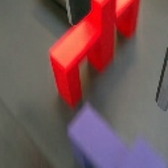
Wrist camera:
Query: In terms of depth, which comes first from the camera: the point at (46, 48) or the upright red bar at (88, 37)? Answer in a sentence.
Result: The upright red bar at (88, 37) is the nearer one.
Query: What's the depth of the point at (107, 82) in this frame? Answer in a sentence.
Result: Its depth is about 31.5 centimeters.
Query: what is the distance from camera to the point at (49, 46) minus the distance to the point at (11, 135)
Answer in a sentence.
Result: Depth difference is 9.1 centimeters.
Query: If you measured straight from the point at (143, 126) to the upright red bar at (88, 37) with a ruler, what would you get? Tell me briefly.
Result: Best guess: 11.8 centimeters.
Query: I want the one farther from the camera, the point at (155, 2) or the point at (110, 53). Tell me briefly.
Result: The point at (155, 2), I'd say.
